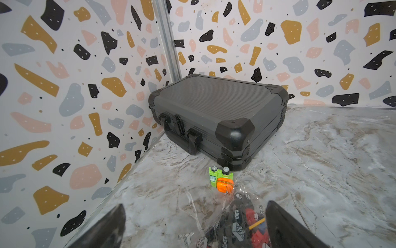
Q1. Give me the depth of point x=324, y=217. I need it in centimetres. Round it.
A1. 20 centimetres

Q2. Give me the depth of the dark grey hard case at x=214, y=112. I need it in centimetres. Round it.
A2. 29 centimetres

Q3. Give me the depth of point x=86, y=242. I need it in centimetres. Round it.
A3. 6 centimetres

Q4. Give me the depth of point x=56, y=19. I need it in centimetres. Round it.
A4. 26 centimetres

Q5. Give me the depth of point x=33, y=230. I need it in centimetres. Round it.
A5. 23 centimetres

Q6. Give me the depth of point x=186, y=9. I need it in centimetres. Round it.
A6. 46 centimetres

